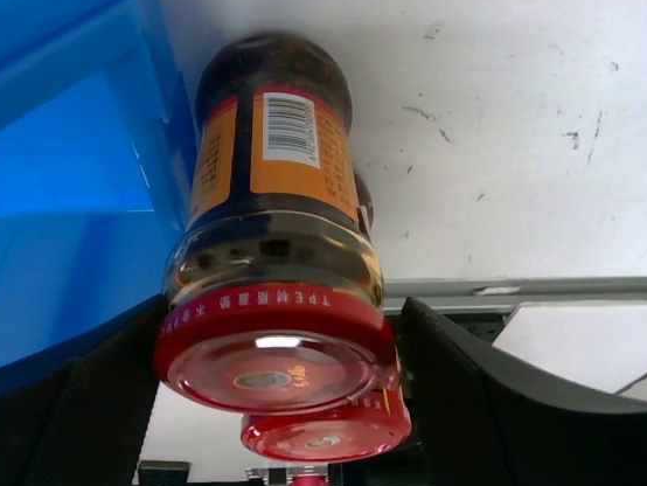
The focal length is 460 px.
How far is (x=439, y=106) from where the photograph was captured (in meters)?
0.222

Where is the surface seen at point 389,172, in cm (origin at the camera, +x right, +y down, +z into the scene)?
(3.6, -3.8, 25.2)

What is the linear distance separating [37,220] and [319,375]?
21.0 centimetres

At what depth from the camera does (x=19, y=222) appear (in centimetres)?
24.9

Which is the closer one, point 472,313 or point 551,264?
point 551,264

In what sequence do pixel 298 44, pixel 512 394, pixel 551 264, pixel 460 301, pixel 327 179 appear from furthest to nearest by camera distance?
1. pixel 460 301
2. pixel 551 264
3. pixel 298 44
4. pixel 327 179
5. pixel 512 394

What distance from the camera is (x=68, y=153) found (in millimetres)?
222

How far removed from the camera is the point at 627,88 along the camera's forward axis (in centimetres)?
22.1

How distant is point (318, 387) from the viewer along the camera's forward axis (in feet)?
0.422

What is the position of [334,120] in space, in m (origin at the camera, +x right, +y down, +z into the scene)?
(0.004, -0.044, 0.166)

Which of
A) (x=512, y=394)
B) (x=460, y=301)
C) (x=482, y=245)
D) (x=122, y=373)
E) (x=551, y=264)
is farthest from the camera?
(x=460, y=301)

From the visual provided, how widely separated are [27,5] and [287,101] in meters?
0.080

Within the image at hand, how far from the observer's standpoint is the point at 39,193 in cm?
24.0

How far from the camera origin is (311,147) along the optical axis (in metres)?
0.146

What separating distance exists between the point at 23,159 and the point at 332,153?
16.9 cm

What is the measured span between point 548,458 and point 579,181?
0.819 feet

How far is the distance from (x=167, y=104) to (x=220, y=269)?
73 millimetres

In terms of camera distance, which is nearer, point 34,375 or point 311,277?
point 34,375

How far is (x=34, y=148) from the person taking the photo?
21.8 cm

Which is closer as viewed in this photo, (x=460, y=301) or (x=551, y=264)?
(x=551, y=264)

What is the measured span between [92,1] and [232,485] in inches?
34.28

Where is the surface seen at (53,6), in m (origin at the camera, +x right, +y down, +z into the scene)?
(-0.061, -0.054, 0.102)

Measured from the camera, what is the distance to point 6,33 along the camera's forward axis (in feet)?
0.310
